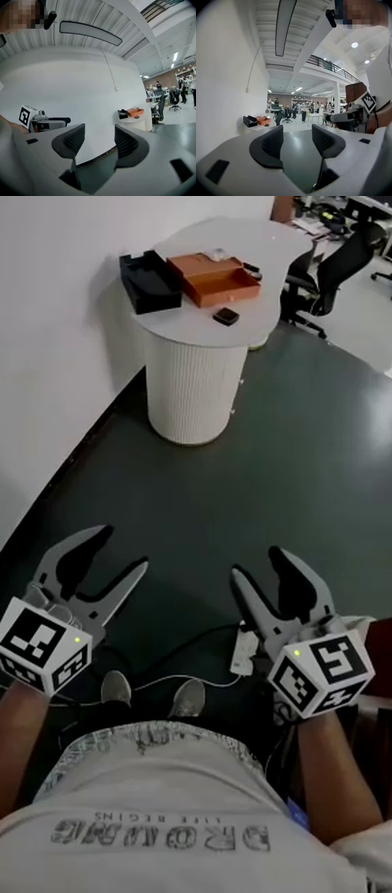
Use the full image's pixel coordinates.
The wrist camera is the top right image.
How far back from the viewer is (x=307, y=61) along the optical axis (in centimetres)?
251.5

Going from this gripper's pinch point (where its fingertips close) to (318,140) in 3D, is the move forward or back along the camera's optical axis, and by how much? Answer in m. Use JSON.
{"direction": "back", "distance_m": 0.040}

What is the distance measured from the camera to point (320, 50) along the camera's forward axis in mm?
2851

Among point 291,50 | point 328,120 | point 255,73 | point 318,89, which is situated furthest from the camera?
point 318,89

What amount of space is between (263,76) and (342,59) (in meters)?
5.494

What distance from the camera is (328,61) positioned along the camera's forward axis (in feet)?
9.327

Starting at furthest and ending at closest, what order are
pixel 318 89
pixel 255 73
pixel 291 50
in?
1. pixel 318 89
2. pixel 291 50
3. pixel 255 73

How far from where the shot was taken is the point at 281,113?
2.304 meters

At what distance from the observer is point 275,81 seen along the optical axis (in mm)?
3777

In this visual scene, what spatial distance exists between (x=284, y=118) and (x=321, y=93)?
3624 mm

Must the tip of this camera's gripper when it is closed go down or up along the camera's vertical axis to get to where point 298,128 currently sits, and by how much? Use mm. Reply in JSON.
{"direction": "down", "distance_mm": 1543}

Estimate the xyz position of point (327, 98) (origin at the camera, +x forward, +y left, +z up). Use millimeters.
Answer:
(4793, -3038, -89)

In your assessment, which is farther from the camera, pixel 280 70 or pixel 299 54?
pixel 280 70

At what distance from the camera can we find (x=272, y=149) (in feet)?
0.191

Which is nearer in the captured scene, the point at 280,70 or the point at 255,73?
the point at 255,73

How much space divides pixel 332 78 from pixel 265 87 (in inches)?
127.40

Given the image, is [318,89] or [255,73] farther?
[318,89]

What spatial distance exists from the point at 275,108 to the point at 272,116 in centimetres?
320.2

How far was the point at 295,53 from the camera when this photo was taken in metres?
1.492

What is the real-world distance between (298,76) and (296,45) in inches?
71.41

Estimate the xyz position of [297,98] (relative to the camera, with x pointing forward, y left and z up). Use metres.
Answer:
(5.335, -0.334, -0.017)

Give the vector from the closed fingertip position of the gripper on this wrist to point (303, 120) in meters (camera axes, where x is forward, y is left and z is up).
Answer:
(3.768, -0.632, -1.551)

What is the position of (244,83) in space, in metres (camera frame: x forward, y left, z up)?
(0.859, 0.893, 0.255)

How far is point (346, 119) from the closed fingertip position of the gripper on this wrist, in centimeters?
13.6

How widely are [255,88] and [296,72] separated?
5.124ft

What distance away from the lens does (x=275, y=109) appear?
436.1 cm

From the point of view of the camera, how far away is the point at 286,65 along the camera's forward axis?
212.7cm
